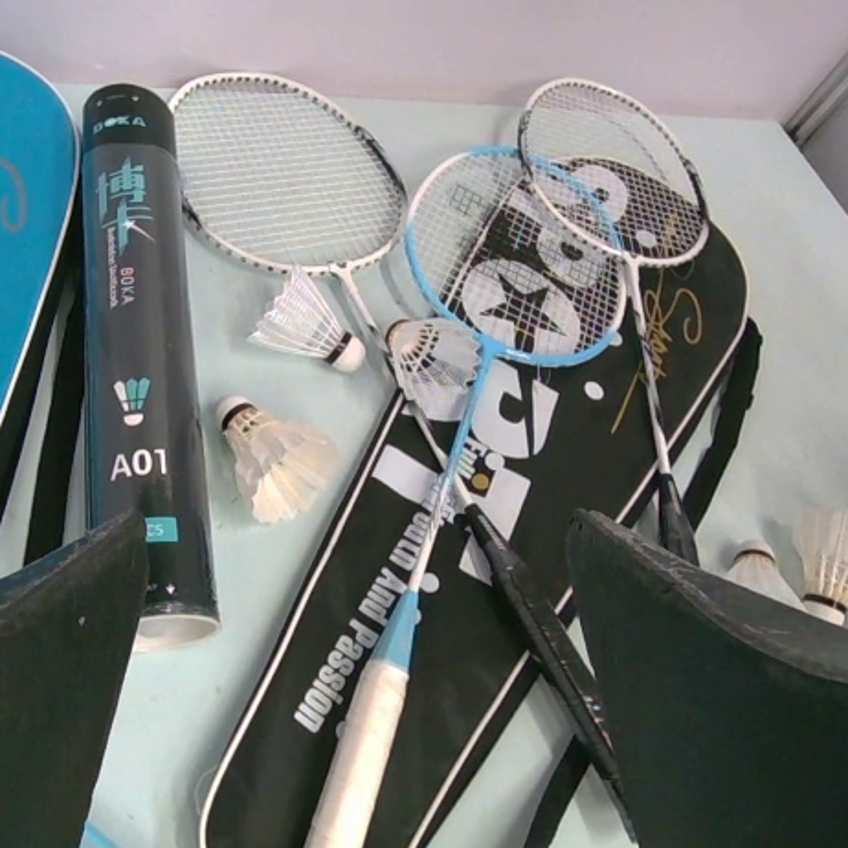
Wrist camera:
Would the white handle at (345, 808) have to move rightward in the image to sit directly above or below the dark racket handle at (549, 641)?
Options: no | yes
yes

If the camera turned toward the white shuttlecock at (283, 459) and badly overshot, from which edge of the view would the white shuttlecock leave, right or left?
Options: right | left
right

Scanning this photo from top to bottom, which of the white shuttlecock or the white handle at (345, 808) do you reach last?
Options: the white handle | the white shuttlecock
the white handle

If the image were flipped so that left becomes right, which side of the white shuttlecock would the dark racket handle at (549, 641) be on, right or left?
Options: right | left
left

